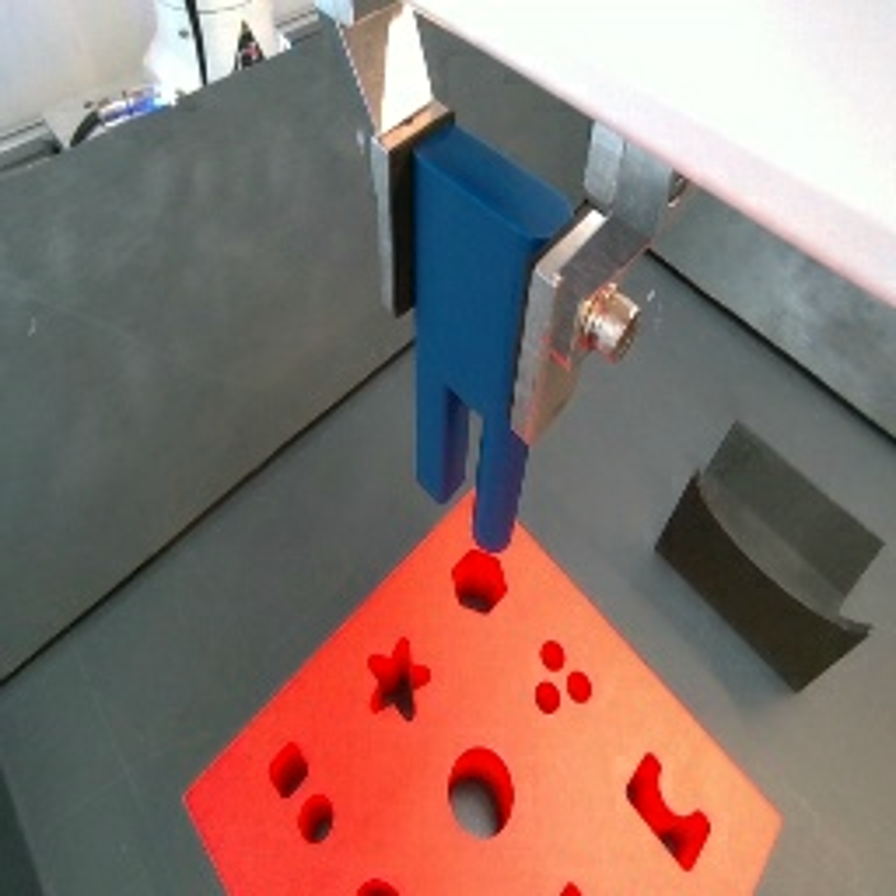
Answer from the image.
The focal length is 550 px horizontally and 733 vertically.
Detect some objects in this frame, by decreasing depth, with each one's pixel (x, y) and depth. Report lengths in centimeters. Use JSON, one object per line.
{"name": "black curved block", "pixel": [750, 533], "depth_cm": 43.2}
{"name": "red board with holes", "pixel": [474, 726], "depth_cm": 31.3}

